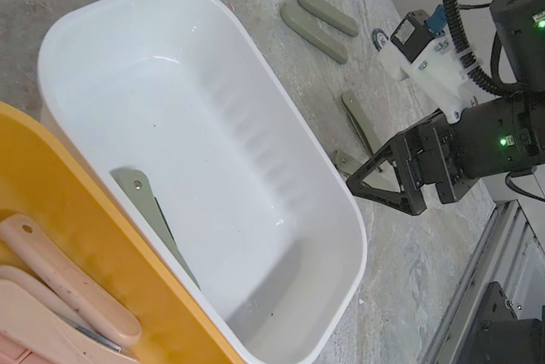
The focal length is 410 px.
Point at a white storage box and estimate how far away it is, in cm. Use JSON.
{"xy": [165, 98], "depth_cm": 31.5}
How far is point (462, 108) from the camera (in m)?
0.31
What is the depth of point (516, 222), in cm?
64.0
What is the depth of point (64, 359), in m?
0.21
